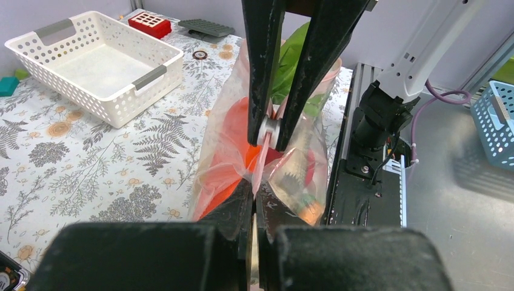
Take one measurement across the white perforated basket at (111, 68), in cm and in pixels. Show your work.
Physical span ≈ 30.1 cm
Edge pixels: (45, 26), (161, 97)
Span in pixels = √((161 − 45)² + (97 − 26)²) = 136 px
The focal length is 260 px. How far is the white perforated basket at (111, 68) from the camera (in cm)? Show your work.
Distance from the camera = focal length × physical span / span in pixels = 260 × 30.1 / 136 = 57.5 cm
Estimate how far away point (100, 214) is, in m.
0.405
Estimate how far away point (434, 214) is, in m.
0.468
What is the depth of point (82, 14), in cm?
61.4
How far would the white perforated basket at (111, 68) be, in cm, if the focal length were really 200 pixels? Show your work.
Distance from the camera = focal length × physical span / span in pixels = 200 × 30.1 / 136 = 44.3 cm
